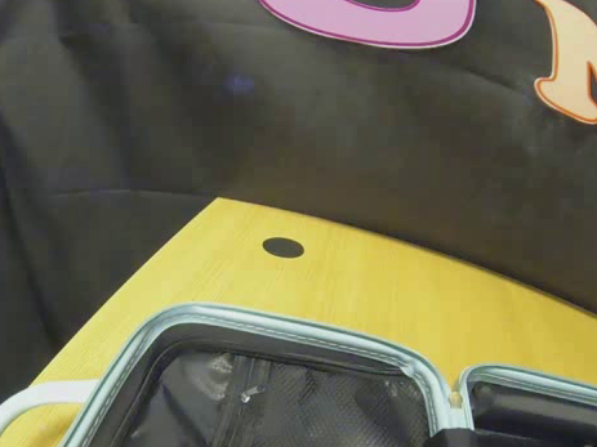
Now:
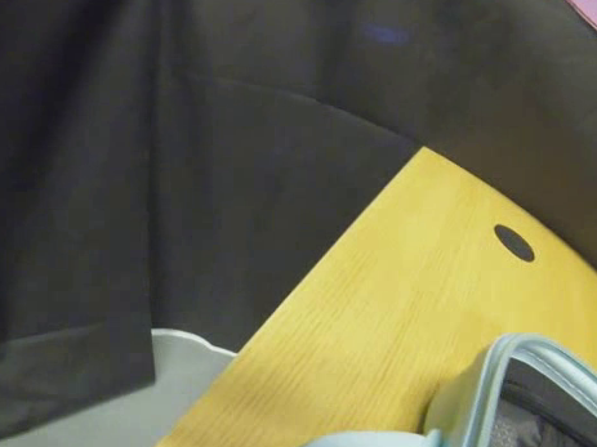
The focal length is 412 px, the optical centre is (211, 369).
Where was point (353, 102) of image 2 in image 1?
[142, 181]
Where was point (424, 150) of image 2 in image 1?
[217, 200]
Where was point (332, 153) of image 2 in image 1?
[144, 225]
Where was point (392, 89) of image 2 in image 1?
[163, 161]
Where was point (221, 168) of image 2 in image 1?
[74, 261]
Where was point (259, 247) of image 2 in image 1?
hidden
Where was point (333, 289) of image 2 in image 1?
[109, 318]
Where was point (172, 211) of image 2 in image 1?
[54, 304]
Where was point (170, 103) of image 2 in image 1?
[22, 222]
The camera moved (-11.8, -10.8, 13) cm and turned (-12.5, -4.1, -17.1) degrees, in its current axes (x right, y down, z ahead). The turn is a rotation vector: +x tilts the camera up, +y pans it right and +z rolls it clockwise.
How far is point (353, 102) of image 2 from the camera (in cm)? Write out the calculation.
Same point in image 1: (142, 181)
Lens distortion: too large to triangulate
Depth ~ 37.2 cm
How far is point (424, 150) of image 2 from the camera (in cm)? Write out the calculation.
Same point in image 1: (217, 200)
Lens distortion: too large to triangulate
Depth ~ 38.0 cm
